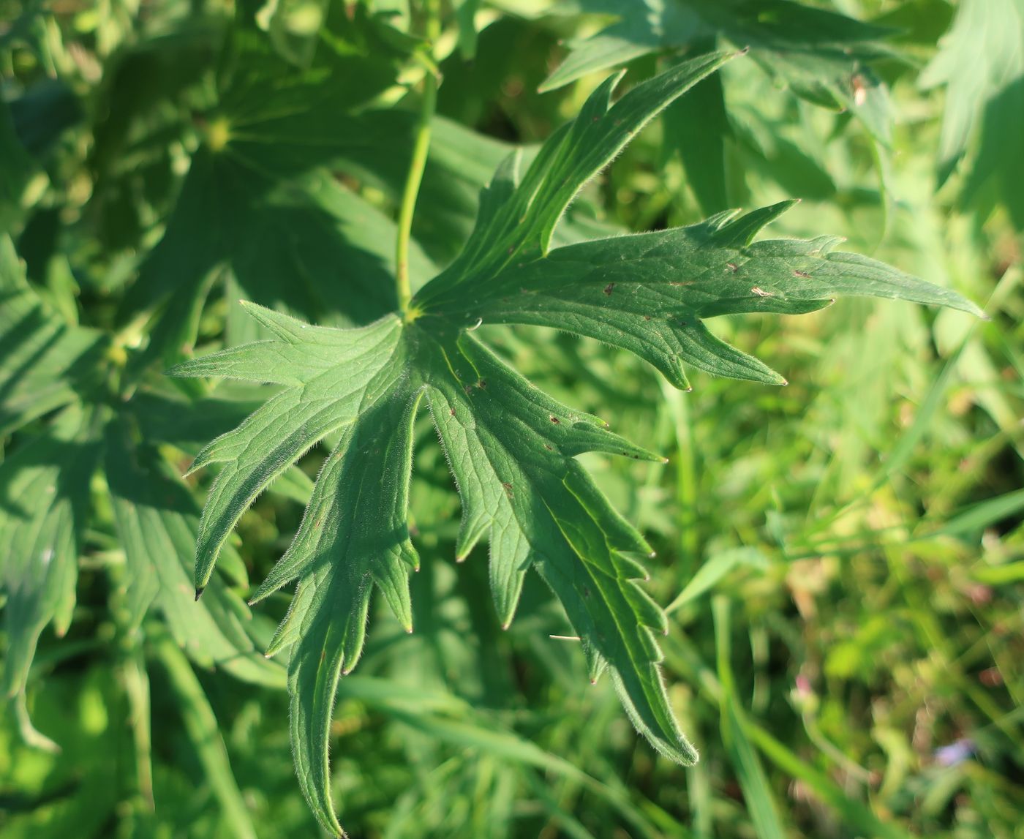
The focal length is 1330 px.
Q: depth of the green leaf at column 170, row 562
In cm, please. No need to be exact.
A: 23 cm
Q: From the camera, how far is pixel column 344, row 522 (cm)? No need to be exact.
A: 20 cm
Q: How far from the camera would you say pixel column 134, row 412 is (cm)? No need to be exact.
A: 25 cm
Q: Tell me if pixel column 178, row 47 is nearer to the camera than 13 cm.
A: No
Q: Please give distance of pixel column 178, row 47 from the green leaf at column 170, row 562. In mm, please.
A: 119 mm
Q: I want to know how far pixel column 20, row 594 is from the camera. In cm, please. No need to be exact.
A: 24 cm
